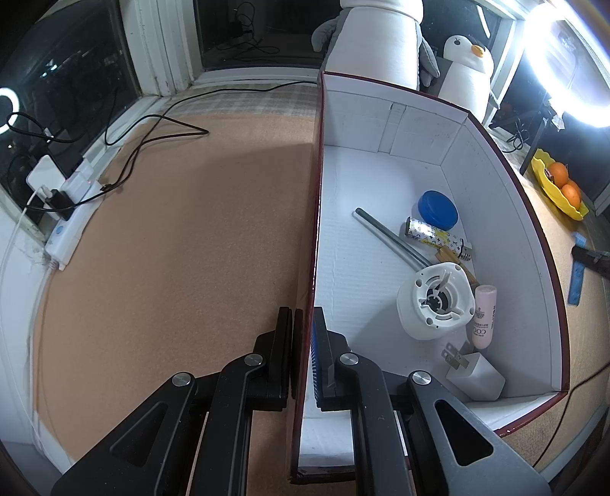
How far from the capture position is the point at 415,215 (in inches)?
9.26

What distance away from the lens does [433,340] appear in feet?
0.567

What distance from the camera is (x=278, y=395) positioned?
0.066m

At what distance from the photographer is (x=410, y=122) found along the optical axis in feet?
0.768

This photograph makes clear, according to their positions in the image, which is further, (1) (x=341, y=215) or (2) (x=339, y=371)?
(1) (x=341, y=215)

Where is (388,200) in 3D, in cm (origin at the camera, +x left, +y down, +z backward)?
(-9.7, -5.8, -24.3)

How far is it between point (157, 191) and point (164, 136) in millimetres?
136

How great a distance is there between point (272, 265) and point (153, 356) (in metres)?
0.134

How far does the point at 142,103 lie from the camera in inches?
13.46

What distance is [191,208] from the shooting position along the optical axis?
229 millimetres

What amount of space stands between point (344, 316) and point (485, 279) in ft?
0.506

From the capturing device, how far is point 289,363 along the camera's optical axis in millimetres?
84

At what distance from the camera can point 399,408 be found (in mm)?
64

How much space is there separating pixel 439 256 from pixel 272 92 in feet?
1.313

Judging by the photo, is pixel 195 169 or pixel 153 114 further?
pixel 153 114

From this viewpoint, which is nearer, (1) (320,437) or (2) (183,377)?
(2) (183,377)

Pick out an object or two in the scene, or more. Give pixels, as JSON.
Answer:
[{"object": "box", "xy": [507, 214]}]

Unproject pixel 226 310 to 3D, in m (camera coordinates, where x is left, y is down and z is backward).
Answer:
(0.061, 0.046, -0.181)
